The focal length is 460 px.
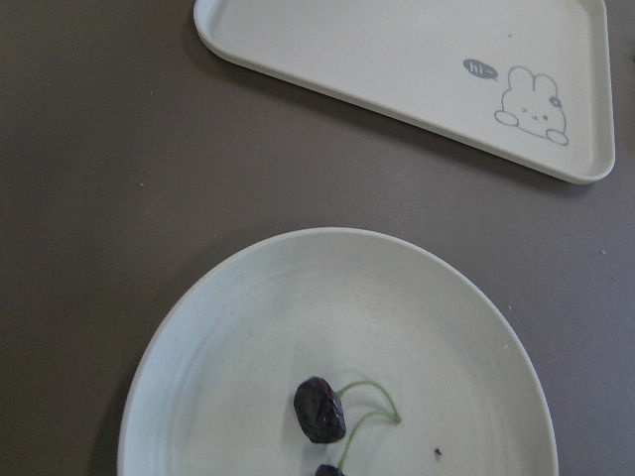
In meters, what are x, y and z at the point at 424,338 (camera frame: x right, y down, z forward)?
(0.057, 0.053, 0.250)

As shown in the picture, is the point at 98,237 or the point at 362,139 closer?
the point at 98,237

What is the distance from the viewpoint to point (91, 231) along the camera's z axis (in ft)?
0.787

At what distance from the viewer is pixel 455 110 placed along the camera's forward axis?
1.071ft

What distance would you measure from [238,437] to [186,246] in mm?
100

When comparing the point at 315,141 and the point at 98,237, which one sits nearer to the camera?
the point at 98,237

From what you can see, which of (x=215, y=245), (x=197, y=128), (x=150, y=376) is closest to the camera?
(x=150, y=376)

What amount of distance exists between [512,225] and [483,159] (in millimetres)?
51

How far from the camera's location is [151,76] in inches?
11.20

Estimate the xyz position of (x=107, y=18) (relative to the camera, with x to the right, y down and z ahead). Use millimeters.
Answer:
(-135, -143, 295)

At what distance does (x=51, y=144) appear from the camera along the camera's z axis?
254 mm

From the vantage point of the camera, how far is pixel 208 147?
10.79 inches

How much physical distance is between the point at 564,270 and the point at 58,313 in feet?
0.957

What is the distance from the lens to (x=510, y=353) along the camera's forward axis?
0.795 feet

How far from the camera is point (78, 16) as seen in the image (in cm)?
29.1

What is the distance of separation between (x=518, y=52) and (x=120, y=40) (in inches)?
11.62

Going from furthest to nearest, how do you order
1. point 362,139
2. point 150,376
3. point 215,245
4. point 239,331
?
point 362,139, point 215,245, point 239,331, point 150,376

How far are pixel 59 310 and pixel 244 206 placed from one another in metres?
0.107

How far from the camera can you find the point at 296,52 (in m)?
0.315

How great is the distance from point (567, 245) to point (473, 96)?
4.86 inches

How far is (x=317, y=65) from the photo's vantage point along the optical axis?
1.032 feet

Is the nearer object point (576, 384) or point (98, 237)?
point (98, 237)

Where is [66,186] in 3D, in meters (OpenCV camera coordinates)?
(-0.134, -0.029, 0.246)
